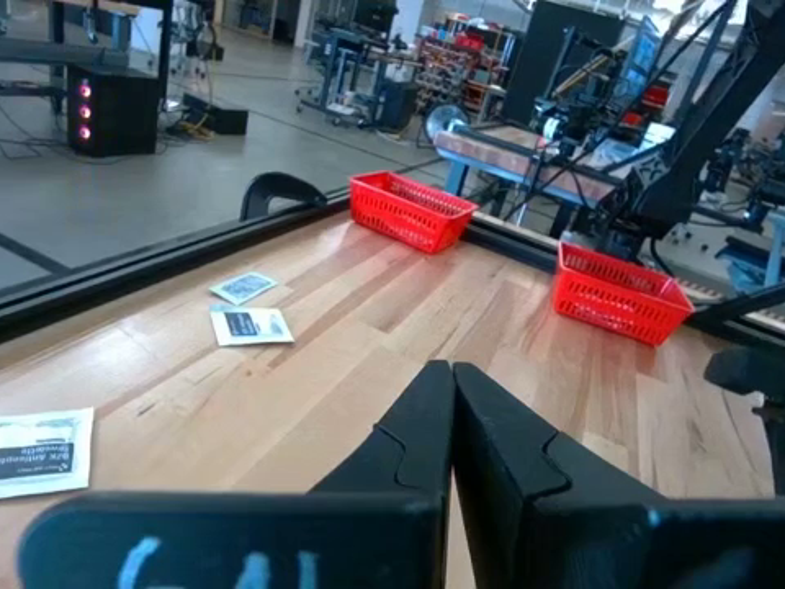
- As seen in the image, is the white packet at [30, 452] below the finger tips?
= yes
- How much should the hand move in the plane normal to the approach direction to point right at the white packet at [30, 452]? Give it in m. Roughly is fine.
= 0.21 left / 0.11 down
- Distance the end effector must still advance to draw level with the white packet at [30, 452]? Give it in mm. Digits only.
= 128
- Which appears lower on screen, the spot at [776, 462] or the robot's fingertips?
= the spot at [776, 462]
